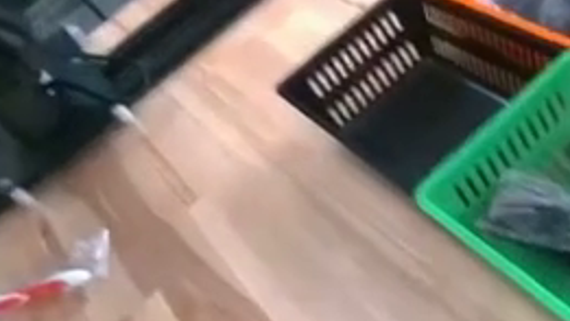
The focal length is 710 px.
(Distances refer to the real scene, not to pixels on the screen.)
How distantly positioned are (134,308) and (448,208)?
0.23 meters

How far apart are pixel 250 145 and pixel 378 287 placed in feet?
0.60

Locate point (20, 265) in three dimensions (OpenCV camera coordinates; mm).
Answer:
(-197, 81, 572)

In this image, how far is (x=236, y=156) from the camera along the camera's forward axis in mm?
524

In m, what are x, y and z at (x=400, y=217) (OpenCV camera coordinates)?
(0.067, 0.033, 0.403)

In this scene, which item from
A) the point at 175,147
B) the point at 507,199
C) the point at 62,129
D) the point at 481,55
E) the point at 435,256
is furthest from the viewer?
the point at 62,129

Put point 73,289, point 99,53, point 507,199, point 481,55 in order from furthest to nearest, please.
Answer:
point 99,53 → point 73,289 → point 481,55 → point 507,199

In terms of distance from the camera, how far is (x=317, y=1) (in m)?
0.62

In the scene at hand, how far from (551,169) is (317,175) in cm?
17.0

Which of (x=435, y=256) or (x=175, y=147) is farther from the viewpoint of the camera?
(x=175, y=147)

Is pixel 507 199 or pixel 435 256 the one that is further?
pixel 435 256

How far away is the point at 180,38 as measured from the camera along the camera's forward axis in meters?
0.67

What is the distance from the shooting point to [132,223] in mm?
533

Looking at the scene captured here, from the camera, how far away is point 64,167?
0.64m

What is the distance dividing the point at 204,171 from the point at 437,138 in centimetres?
18.5

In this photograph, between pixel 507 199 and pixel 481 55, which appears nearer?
pixel 507 199

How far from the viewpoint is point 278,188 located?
476 mm

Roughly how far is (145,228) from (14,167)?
174 mm

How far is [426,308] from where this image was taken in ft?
1.15

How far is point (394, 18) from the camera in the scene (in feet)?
1.52

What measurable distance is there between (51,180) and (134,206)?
0.412ft

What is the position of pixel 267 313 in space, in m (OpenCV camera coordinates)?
(-0.009, 0.088, 0.406)

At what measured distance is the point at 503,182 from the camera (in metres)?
0.34
